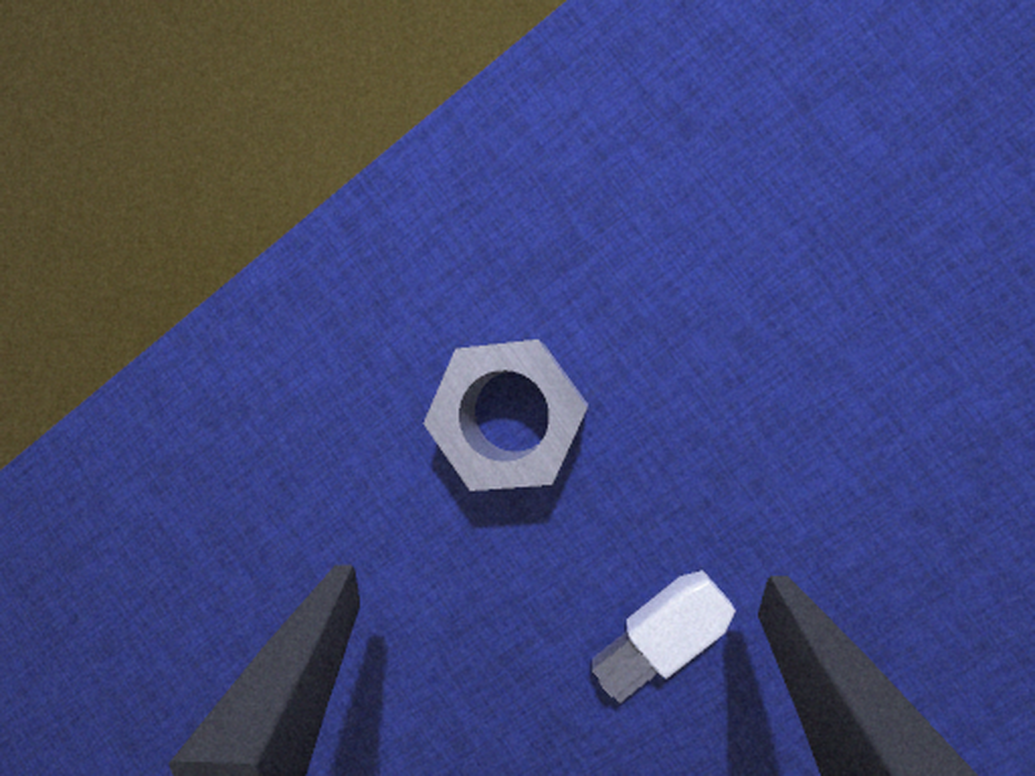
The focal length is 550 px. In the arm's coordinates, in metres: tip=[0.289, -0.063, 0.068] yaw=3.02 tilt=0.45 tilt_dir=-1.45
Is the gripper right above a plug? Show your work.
Plug: at (664, 635)
Going straight down, the gripper lands at: (566, 543)
Offset right in the image ~ 0.028 m
Offset up in the image ~ -0.020 m
Image right, in the arm's axes = (cos(yaw), sin(yaw)) = (cos(3.02), sin(3.02)) = (-0.993, 0.121)
Image up, in the arm's axes = (-sin(yaw), cos(yaw)) = (-0.121, -0.993)
Move = offset right * image right + offset up * image up = 0.028 * (-0.993, 0.121) + (-0.020) * (-0.121, -0.993) = (-0.025, 0.023) m
Target = tip + move = (0.289, -0.063) + (-0.025, 0.023) = (0.264, -0.040) m
Length of the move = sqrt((-0.025)**2 + 0.023**2) = 0.034 m
Lined up (within 0.02 m)? 0.034 >= 0.02, so no
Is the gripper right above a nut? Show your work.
Nut: at (467, 435)
Going straight down, the gripper lands at: (566, 543)
Offset right in the image ~ -0.027 m
Offset up in the image ~ 0.034 m
Image right, in the arm's axes = (cos(yaw), sin(yaw)) = (cos(3.02), sin(3.02)) = (-0.993, 0.121)
Image up, in the arm's axes = (-sin(yaw), cos(yaw)) = (-0.121, -0.993)
Move = offset right * image right + offset up * image up = -0.027 * (-0.993, 0.121) + 0.034 * (-0.121, -0.993) = (0.023, -0.037) m
Target = tip + move = (0.289, -0.063) + (0.023, -0.037) = (0.312, -0.100) m
Length of the move = sqrt(0.023**2 + (-0.037)**2) = 0.044 m
Lined up (within 0.02 m)? 0.044 >= 0.02, so no
